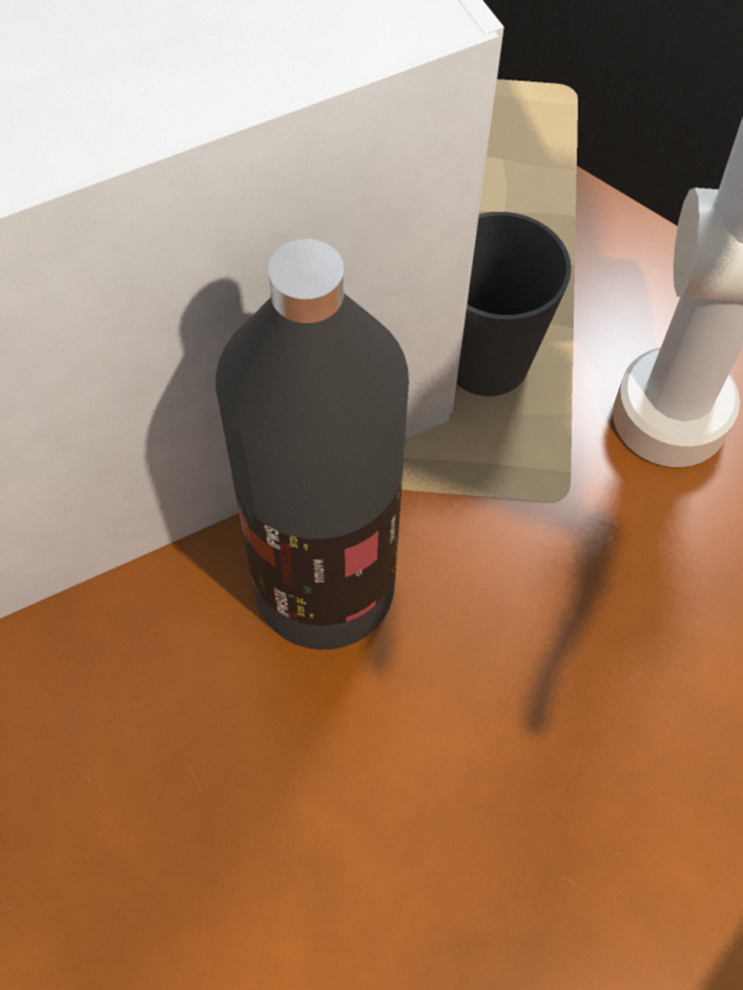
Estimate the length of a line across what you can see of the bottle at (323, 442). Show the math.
Physical size ≈ 8.4 cm
Endpoints: (230, 460), (406, 427)
Size in the image = √((406 − 230)² + (460 − 427)²) = 179 px
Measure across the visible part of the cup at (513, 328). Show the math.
Physical size ≈ 12.0 cm
Endpoints: (505, 392), (528, 216)
Size in the image = √((528 − 505)² + (392 − 216)²) = 177 px
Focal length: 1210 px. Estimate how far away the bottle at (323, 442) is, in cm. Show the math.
Depth = focal length × physical size / size in the image = 1210 × 8.4 / 179 = 56.8 cm
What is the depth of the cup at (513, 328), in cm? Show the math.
Depth = focal length × physical size / size in the image = 1210 × 12.0 / 177 = 82.0 cm
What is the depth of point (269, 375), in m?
0.510
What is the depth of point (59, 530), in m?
0.690
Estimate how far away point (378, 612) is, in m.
0.722
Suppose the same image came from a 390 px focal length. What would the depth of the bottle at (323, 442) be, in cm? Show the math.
Depth = focal length × physical size / size in the image = 390 × 8.4 / 179 = 18.3 cm
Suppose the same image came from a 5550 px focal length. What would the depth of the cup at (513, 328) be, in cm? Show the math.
Depth = focal length × physical size / size in the image = 5550 × 12.0 / 177 = 376.3 cm
